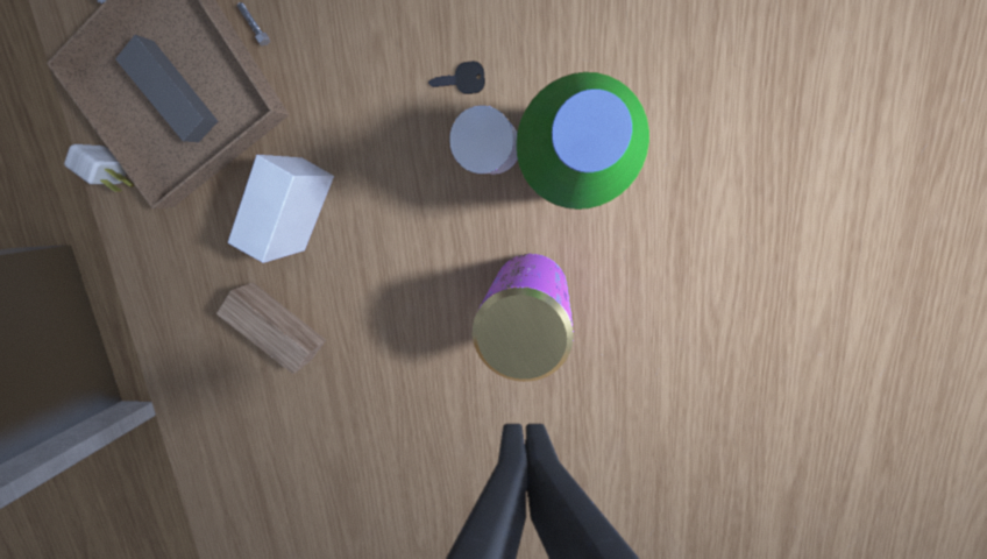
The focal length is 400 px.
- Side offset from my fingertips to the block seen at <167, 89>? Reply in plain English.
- Centering the tool tip on the block seen at <167, 89> calls for a sideways translation of 30.3 cm to the left.
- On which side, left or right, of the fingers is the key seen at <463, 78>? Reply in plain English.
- Relative to the end effector, the key seen at <463, 78> falls on the left.
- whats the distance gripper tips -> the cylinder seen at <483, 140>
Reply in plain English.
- From the fingertips, the distance to the cylinder seen at <483, 140> comes to 21.1 cm.
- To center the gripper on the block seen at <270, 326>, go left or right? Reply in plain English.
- With respect to the fingers, the block seen at <270, 326> is located on the left.
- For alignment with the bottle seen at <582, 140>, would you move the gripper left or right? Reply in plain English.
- To bring the tool in line with the bottle seen at <582, 140>, nudge it right.
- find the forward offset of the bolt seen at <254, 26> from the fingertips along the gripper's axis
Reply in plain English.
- The forward distance from the fingertips along the tool axis to the bolt seen at <254, 26> is 22.4 cm.
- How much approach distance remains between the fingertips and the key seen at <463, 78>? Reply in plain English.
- Ignoring sideways offset, the key seen at <463, 78> is ahead of the fingertips along the approach axis by 21.0 cm.
